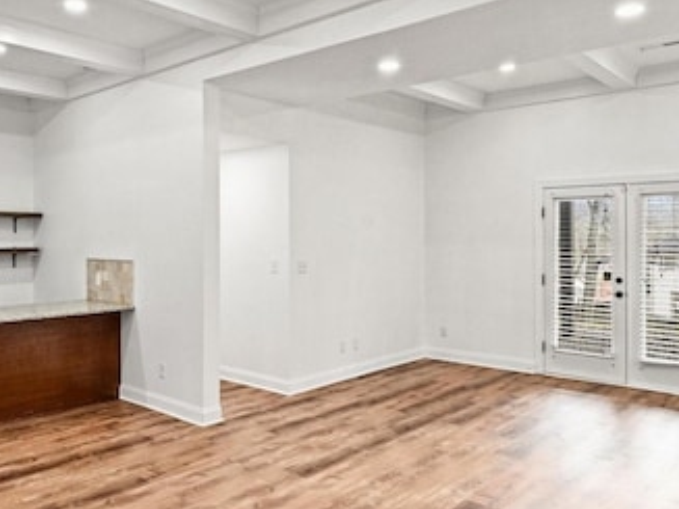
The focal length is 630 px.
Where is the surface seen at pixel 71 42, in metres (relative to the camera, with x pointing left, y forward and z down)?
(2.18, 4.93, -1.72)

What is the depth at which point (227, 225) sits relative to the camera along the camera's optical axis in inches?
266

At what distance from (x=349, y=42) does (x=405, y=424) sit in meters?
2.99

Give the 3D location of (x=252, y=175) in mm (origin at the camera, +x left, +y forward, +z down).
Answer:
(925, 6499, -821)

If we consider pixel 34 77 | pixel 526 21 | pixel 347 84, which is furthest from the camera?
pixel 34 77

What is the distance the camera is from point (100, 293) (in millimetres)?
5976

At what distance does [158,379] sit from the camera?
5.45m

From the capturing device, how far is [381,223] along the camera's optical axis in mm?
7308

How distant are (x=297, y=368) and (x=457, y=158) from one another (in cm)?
327

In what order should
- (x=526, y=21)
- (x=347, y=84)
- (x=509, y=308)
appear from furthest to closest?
(x=509, y=308)
(x=347, y=84)
(x=526, y=21)

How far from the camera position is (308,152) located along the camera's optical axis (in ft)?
20.9

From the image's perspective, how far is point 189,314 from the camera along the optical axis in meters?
5.16

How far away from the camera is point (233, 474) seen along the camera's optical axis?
13.1 feet

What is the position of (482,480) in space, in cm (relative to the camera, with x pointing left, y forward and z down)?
(-86, 403, 139)

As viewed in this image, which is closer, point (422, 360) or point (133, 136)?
point (133, 136)

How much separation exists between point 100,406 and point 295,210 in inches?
101

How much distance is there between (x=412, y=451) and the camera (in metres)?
4.54

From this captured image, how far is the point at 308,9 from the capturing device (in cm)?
417

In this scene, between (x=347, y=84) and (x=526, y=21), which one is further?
(x=347, y=84)

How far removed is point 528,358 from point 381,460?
3411mm

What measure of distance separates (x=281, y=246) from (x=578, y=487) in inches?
132

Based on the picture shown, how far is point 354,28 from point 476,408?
136 inches

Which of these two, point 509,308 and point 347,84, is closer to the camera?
point 347,84
